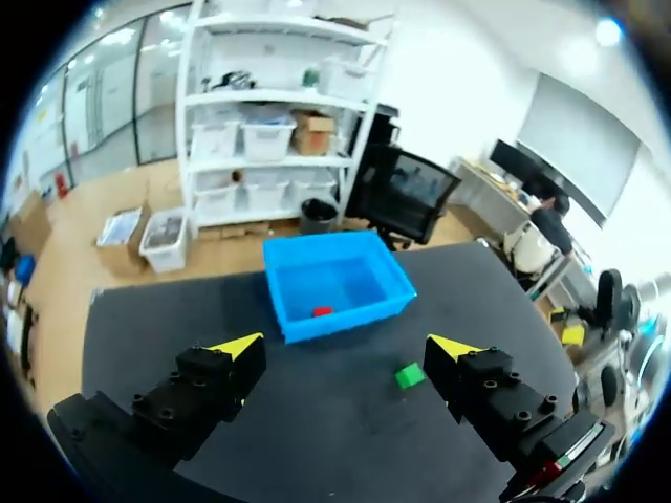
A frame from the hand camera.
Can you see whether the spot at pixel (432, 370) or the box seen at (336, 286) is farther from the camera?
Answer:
Between the spot at pixel (432, 370) and the box seen at (336, 286), the object deeper in the scene is the box seen at (336, 286).
